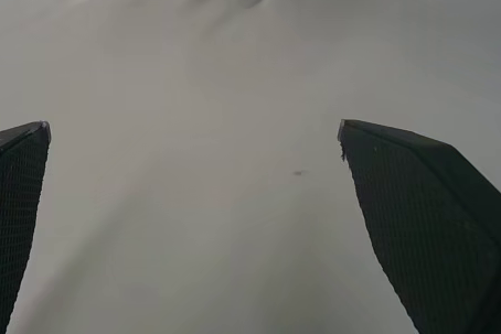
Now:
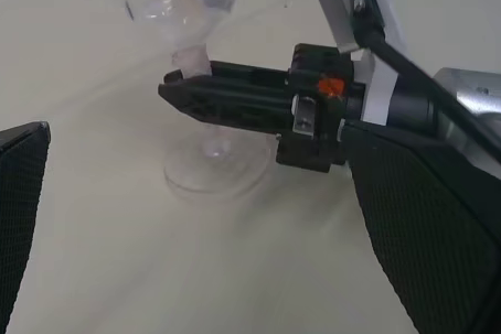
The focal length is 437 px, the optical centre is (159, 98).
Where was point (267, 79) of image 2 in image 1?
moved
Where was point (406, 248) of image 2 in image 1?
on the gripper
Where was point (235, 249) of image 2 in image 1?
[119, 245]
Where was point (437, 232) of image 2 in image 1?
on the gripper
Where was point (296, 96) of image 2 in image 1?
moved
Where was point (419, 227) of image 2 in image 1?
on the gripper
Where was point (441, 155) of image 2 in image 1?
on the gripper
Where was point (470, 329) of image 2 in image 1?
on the gripper
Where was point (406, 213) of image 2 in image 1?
on the gripper
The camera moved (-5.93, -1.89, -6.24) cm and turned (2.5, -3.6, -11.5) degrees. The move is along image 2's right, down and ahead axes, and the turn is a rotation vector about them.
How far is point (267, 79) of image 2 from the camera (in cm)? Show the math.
Match in image 1: it moved, so can't triangulate
Depth by eye: about 23.2 cm
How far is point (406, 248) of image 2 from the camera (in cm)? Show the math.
Match in image 1: it moves with the camera, so can't triangulate
Depth by eye: about 7.6 cm
